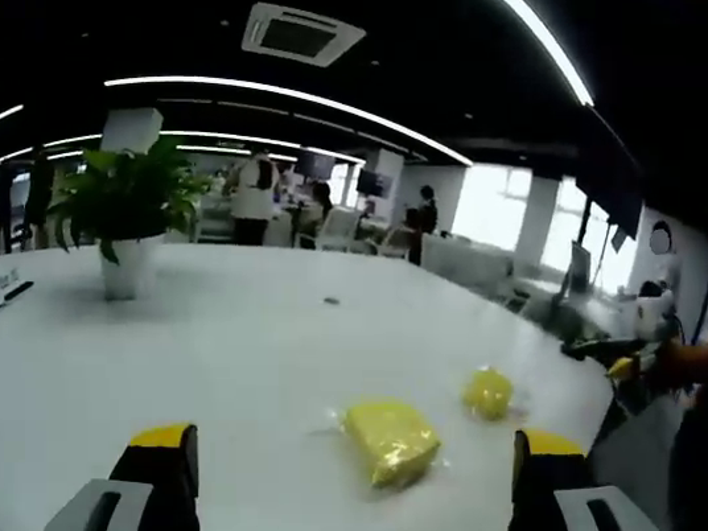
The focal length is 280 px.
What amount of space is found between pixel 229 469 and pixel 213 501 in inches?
1.56

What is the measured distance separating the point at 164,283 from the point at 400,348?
0.548 meters

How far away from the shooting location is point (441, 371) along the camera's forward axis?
43.8cm

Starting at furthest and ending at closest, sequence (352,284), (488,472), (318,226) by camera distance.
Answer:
(318,226), (352,284), (488,472)

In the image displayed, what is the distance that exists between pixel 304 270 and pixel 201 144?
6.561 metres

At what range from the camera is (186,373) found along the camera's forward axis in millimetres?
296

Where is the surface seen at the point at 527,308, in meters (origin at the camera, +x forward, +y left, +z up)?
(1.949, -1.417, -0.311)

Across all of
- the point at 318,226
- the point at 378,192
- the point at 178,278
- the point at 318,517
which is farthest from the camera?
the point at 378,192

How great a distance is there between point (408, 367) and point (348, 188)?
665.2 cm

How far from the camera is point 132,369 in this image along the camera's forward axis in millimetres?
263

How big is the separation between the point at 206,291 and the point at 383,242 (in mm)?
2873

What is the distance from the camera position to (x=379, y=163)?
21.254 ft

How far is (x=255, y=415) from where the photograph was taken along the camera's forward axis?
10.34 inches

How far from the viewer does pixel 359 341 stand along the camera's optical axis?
0.491 meters

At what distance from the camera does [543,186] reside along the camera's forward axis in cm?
421.6

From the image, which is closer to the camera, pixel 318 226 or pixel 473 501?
pixel 473 501

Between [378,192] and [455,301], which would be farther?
[378,192]

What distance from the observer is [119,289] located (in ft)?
1.373

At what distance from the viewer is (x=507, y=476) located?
0.215 meters

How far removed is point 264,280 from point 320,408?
474 millimetres

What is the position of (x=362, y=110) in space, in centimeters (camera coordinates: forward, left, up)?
(387.3, -12.5, 242.7)

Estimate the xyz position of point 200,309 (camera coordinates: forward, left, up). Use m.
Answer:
(0.472, 0.294, -0.077)
